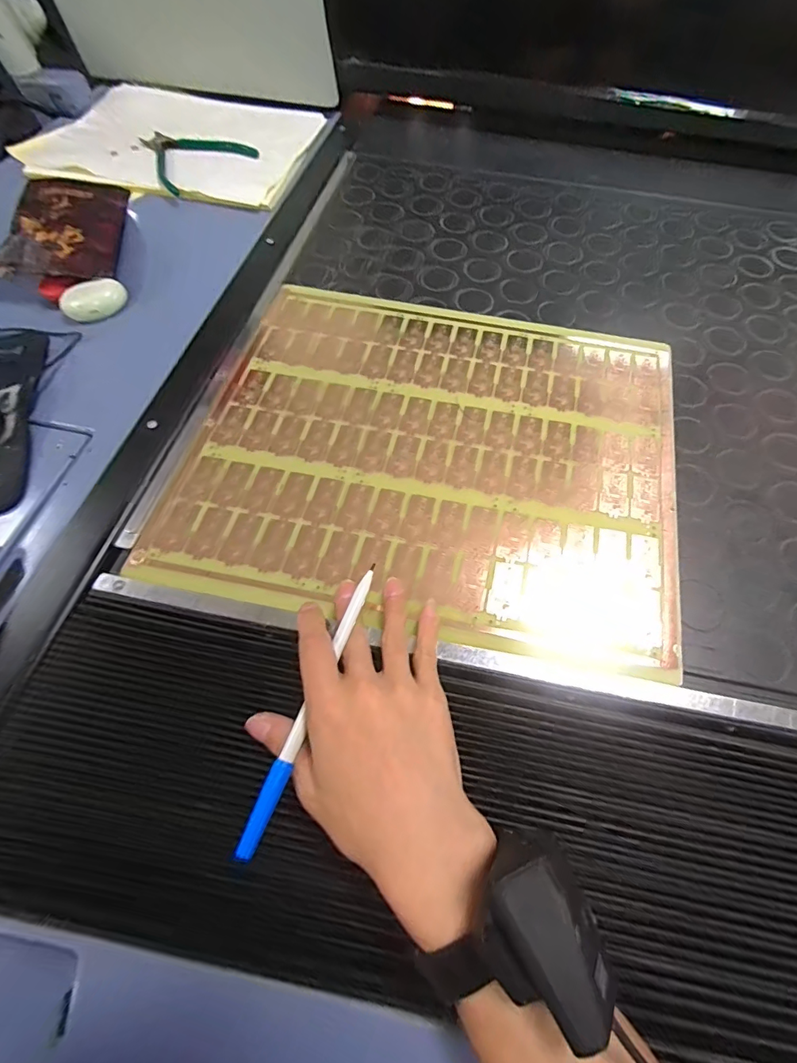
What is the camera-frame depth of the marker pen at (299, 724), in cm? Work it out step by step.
Edge pixels: (372, 568), (239, 861)
Actual size across the view ~ 19.8 cm
Size in pixels = sqrt((372 - 239)**2 + (861 - 568)**2) = 322 px
Focal length ~ 460 px
Depth = focal length * actual size / size in pixels = 460 * 19.8 / 322 = 28.3 cm
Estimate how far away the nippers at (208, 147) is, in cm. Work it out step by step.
Edge pixels: (165, 190), (254, 147)
Actual size across the view ~ 12.5 cm
Size in pixels = sqrt((254 - 165)**2 + (190 - 147)**2) = 99 px
Depth = focal length * actual size / size in pixels = 460 * 12.5 / 99 = 58.1 cm
